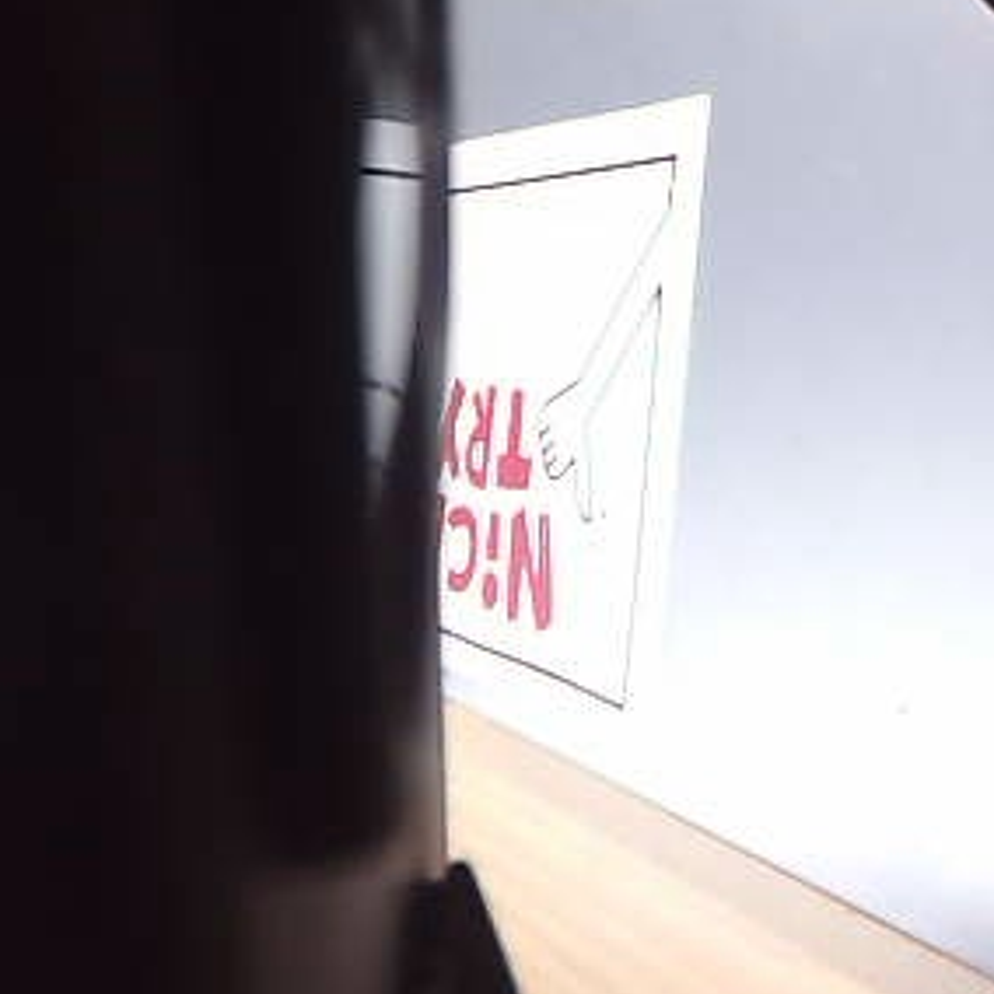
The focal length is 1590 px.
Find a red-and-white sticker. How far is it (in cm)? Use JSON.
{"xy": [565, 414], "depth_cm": 24.1}
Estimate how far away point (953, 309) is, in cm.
17.0
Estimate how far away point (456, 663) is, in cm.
26.4
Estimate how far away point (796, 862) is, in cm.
18.4
